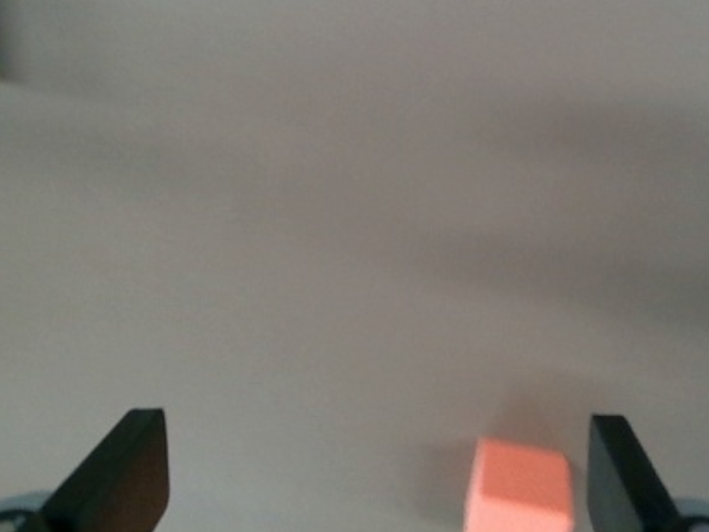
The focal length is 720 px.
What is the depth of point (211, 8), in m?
0.432
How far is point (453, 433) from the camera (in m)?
0.501
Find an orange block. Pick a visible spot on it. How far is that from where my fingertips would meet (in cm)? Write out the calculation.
Where the fingertips would meet: pixel (384, 427), depth ~ 16.4 cm
Orange block: pixel (519, 516), depth ~ 44.8 cm
Forward = object depth - fingertip depth = 44.8 - 16.4 = 28.4 cm
Right of the fingertips ~ 6.7 cm
Down from the fingertips ~ 16.0 cm
Total distance = sqrt(forward**2 + right**2 + down**2) = sqrt(28.4**2 + 6.7**2 + 16.0**2) = 33.3 cm
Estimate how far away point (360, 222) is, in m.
0.462
